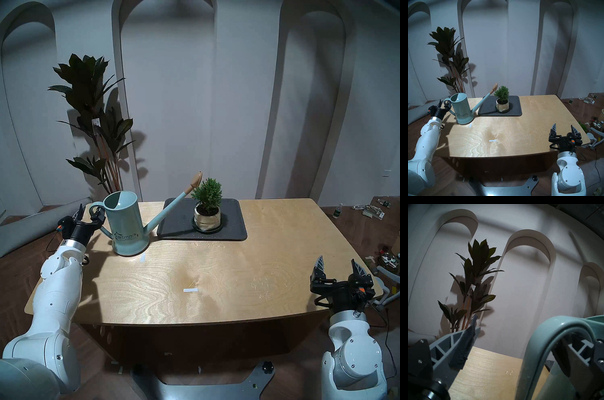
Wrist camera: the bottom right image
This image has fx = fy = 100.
Q: The point at x=485, y=287 is how far from the camera (meters)? Format: JSON
A: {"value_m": 1.3}
Q: Depth reading at the point at x=477, y=268 (meters)? Format: JSON
A: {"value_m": 1.1}
Q: Checking: how far is the point at x=562, y=302 from my camera right now (meters)? Format: JSON
A: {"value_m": 1.4}
Q: what's the real distance the point at x=437, y=320 to the point at x=562, y=302
I need it in meters. Format: JSON
A: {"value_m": 1.9}
Q: Estimate depth: the point at x=552, y=273. I need it in meters. Format: JSON
A: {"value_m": 1.4}
